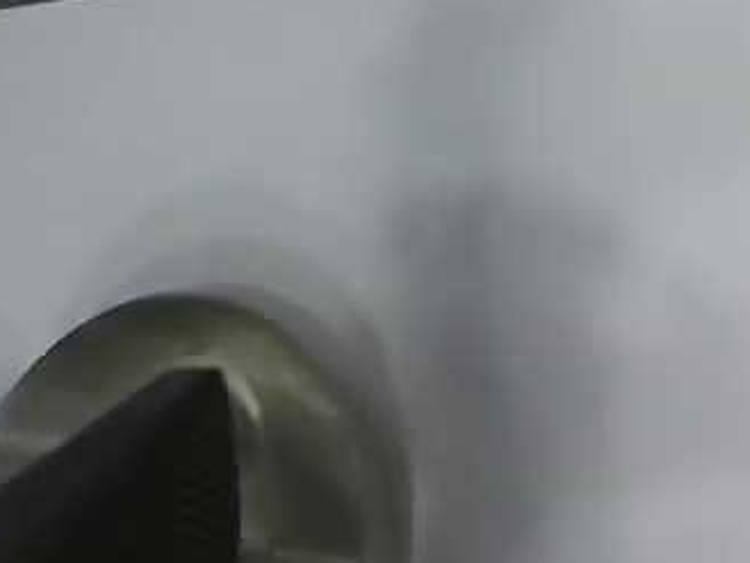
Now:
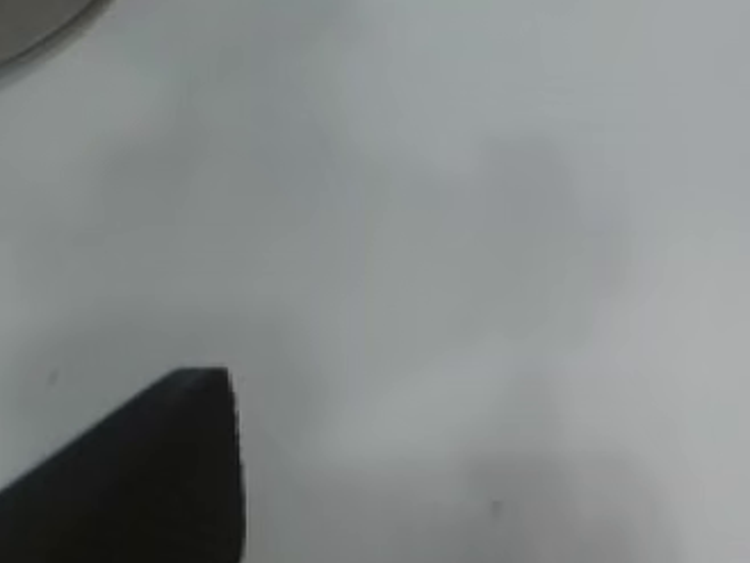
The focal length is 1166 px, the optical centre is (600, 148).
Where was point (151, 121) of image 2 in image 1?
out of view
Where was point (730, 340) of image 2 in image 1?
out of view
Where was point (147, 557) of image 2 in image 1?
on the gripper
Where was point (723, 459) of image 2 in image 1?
out of view
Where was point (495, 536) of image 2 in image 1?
out of view
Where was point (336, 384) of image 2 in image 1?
out of view
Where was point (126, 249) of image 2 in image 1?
out of view
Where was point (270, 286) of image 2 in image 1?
out of view
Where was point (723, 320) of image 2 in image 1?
out of view
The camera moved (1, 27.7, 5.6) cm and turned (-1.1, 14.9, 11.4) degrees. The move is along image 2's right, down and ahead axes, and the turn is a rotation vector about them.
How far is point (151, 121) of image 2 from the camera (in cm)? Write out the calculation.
Same point in image 1: out of view, so can't triangulate
Estimated depth ≈ 37.4 cm
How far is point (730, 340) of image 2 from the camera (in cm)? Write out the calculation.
Same point in image 1: out of view, so can't triangulate
Estimated depth ≈ 33.3 cm
